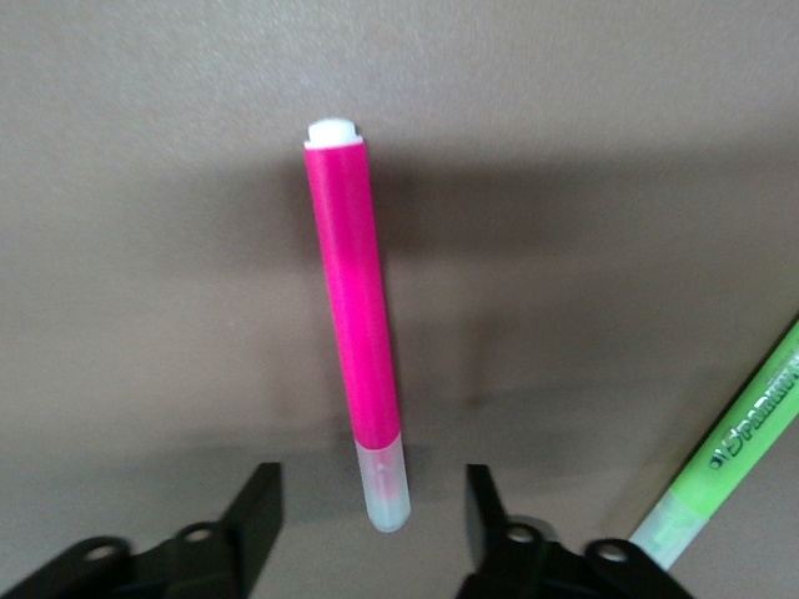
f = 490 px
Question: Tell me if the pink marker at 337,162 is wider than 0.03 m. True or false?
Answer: False

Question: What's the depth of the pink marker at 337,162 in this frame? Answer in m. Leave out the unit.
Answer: 0.121

